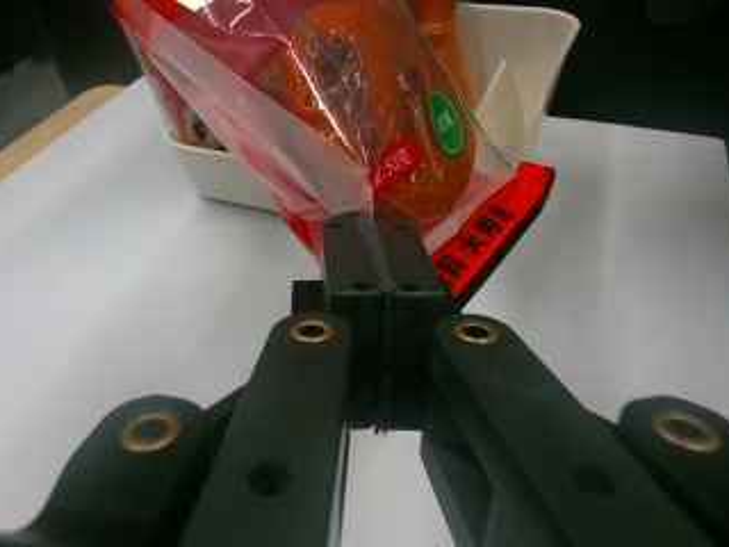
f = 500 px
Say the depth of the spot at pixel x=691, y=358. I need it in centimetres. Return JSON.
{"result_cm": 24.5}

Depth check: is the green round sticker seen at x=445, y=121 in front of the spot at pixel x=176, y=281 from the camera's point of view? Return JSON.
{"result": true}

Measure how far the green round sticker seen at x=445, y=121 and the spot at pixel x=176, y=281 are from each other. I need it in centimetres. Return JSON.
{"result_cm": 20.9}

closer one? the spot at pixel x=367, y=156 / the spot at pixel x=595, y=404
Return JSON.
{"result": "spot at pixel x=367, y=156"}

